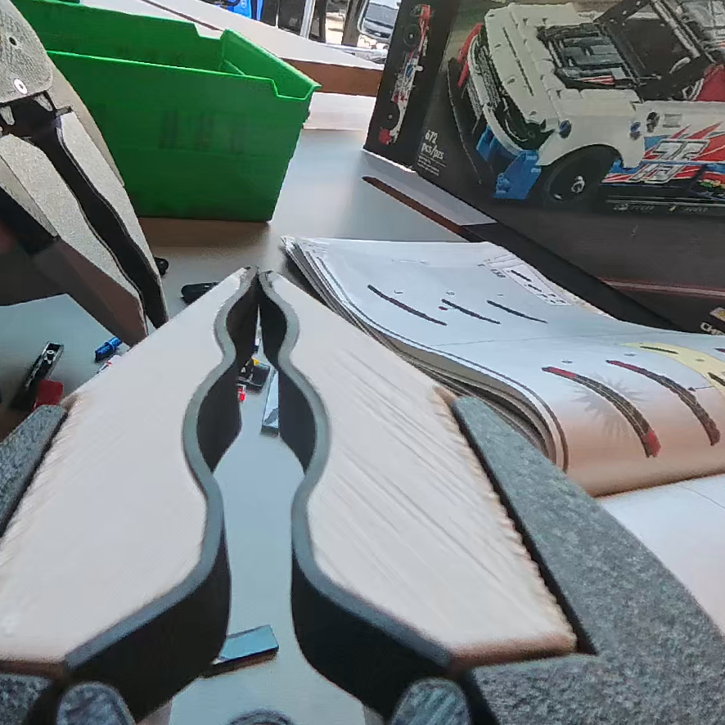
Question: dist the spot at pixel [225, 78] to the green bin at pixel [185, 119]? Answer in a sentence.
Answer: It's about 3.6 cm.

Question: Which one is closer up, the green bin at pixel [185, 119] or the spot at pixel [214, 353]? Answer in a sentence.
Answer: It's the spot at pixel [214, 353].

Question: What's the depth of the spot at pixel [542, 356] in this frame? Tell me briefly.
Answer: Roughly 32.2 cm.

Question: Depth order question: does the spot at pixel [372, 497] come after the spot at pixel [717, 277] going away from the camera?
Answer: no

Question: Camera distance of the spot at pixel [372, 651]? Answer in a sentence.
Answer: The camera is 7.0 cm from the spot at pixel [372, 651].

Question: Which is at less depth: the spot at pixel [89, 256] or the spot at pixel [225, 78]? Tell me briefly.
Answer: The spot at pixel [89, 256].

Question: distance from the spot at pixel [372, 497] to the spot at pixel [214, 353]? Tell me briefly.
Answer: Around 3.8 cm.

